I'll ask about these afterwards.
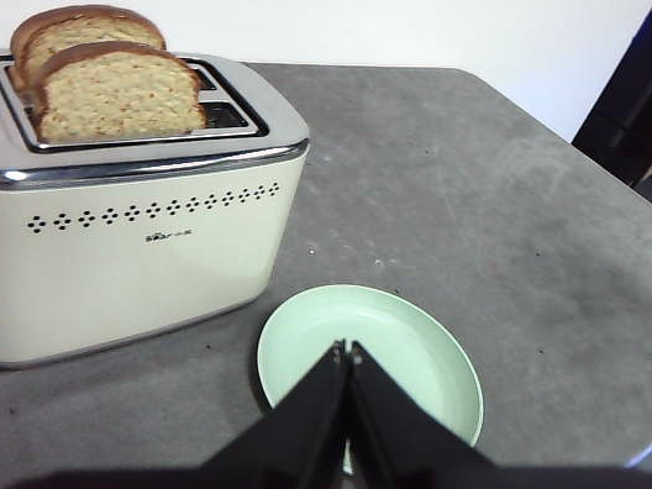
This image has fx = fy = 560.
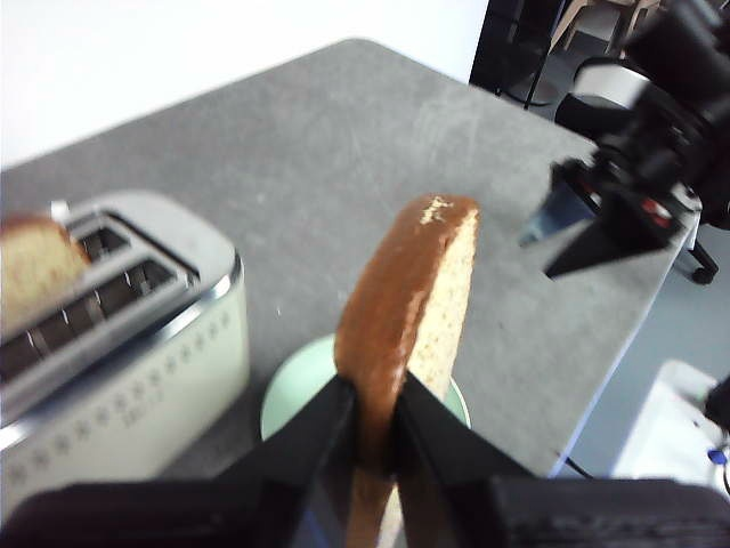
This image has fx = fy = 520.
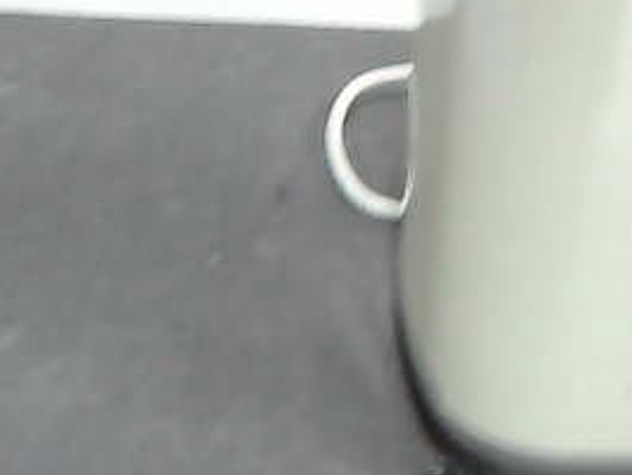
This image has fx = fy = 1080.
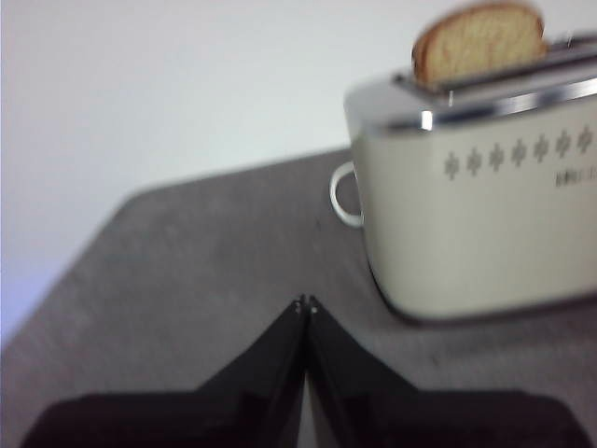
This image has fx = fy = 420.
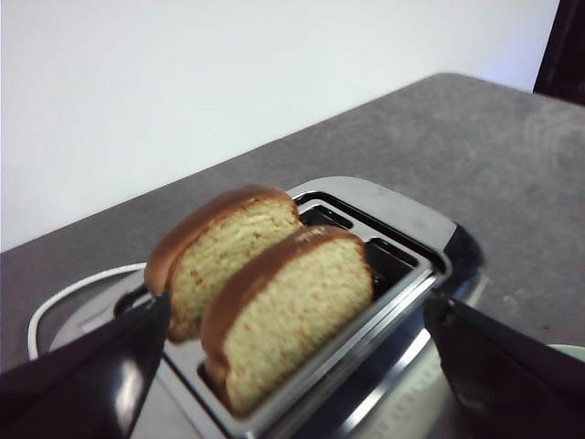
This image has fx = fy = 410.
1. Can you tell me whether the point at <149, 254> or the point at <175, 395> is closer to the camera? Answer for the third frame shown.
the point at <175, 395>
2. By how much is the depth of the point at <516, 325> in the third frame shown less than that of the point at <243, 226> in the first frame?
12.1 cm
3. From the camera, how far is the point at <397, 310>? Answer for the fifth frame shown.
~23.3 cm
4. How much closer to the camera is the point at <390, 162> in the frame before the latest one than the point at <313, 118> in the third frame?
34.9 cm
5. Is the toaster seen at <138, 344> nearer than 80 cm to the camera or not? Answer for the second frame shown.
yep
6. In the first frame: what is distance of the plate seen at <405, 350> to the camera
~52.7 cm
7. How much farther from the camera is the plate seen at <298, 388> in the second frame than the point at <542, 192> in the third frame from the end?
24.6 cm
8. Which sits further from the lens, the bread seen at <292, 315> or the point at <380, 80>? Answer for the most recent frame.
the point at <380, 80>
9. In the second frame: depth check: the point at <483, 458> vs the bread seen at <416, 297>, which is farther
the bread seen at <416, 297>
